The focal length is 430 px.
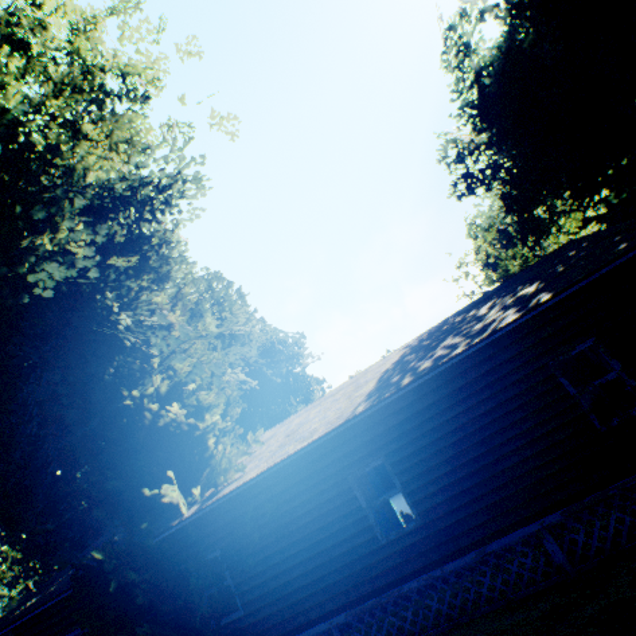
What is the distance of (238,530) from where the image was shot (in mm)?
10477

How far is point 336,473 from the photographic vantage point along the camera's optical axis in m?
10.1

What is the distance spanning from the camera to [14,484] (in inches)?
384

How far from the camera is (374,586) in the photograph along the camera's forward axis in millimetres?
9270

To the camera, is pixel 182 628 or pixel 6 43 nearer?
pixel 6 43

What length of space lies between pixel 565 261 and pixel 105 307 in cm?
1229

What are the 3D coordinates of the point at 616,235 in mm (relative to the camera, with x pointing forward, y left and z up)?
(10003, -6553, 1774)

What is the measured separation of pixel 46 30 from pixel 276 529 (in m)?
11.8

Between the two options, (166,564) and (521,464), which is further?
(166,564)

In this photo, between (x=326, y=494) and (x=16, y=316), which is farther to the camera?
(x=16, y=316)

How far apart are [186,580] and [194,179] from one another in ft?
42.9

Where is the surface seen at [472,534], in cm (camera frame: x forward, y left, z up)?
(889, -318, -450)

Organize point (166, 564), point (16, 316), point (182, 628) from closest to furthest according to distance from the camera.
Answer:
point (182, 628), point (166, 564), point (16, 316)

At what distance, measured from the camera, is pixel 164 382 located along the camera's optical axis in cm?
1281

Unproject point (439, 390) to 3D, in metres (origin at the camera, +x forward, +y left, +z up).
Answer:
(9.80, -2.71, -1.66)

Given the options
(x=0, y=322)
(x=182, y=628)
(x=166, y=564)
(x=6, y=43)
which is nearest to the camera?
(x=6, y=43)

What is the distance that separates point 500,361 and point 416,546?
4406mm

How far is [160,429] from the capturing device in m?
11.9

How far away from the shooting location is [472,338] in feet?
29.6

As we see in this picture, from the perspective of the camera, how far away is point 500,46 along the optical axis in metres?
26.9

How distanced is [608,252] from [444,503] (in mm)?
6048

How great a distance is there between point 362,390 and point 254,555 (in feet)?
16.3

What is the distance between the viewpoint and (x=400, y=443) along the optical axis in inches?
387
